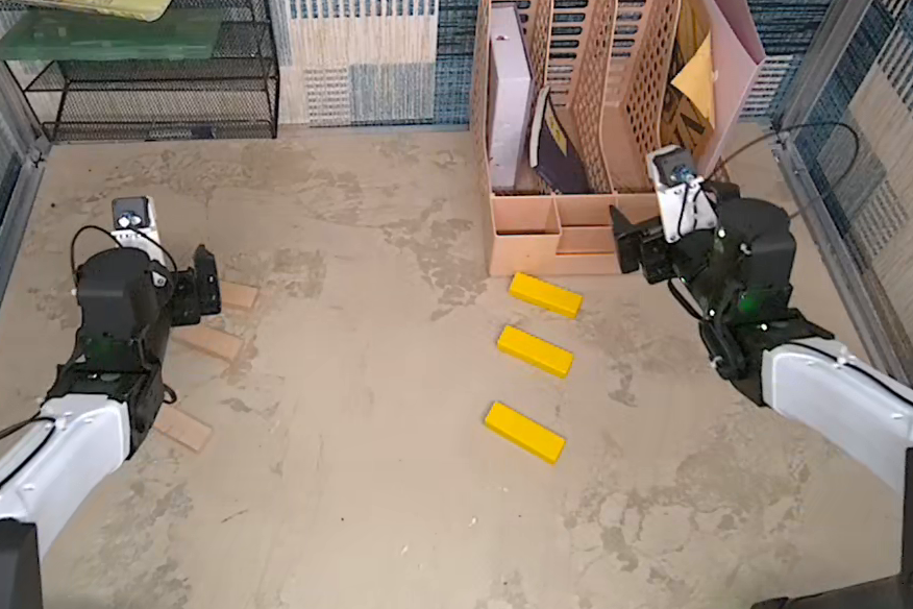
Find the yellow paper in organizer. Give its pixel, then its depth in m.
(695, 78), 0.923 m
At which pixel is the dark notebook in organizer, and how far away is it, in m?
(562, 161), 1.099 m
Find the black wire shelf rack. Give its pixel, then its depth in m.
(233, 93), 1.212 m
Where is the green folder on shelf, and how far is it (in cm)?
(175, 35), 102.0 cm
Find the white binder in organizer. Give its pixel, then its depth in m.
(511, 69), 1.007 m
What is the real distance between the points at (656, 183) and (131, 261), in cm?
50.7
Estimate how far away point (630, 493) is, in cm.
87.9
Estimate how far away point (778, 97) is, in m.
1.239
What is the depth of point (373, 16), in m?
1.120
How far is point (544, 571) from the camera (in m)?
0.822
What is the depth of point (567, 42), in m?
1.162
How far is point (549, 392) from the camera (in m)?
0.955
